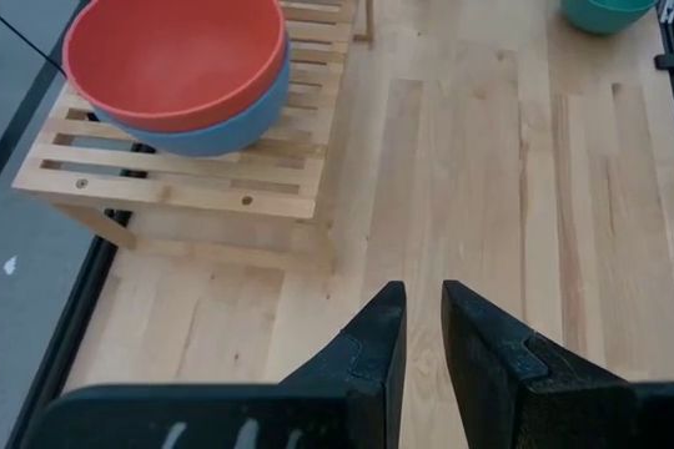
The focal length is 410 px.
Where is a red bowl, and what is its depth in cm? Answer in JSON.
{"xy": [176, 56], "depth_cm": 32.8}
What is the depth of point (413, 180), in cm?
53.1
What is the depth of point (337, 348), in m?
0.067
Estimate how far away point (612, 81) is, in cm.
60.6
